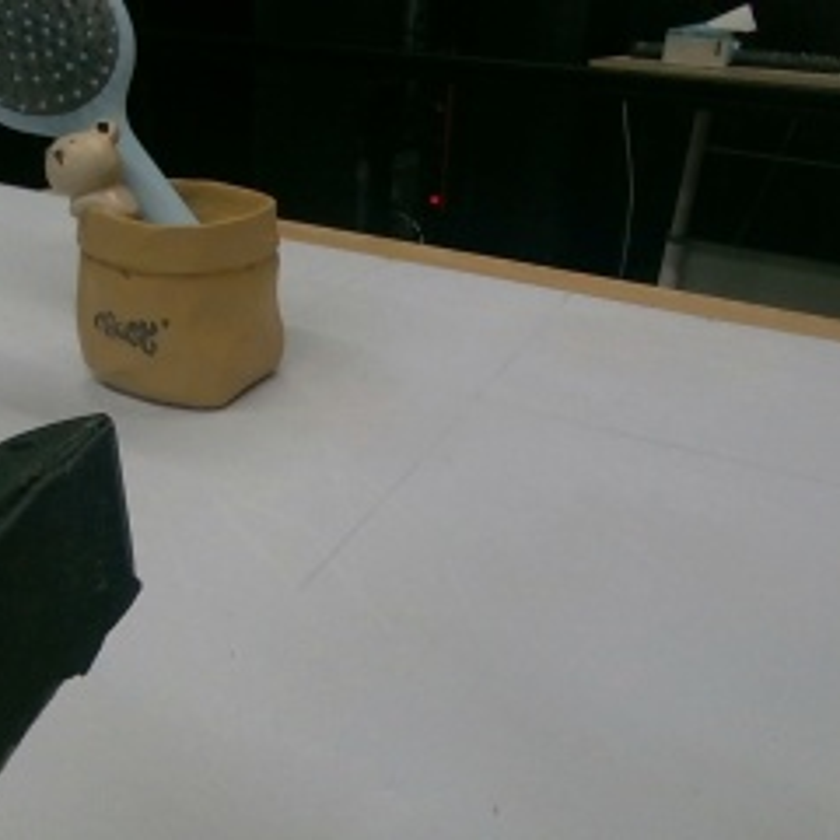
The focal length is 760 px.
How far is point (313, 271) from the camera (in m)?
0.469
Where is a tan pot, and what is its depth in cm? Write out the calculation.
Pixel: (176, 285)
Opposite edges: (78, 295), (274, 295)
Size in pixels = 274 - 78 = 196 px
Actual size ≈ 7.7 cm
Depth = focal length * actual size / size in pixels = 760 * 7.7 / 196 = 29.9 cm
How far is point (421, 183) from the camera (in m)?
2.092
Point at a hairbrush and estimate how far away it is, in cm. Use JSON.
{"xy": [33, 57], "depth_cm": 27.9}
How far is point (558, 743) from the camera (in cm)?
17.9
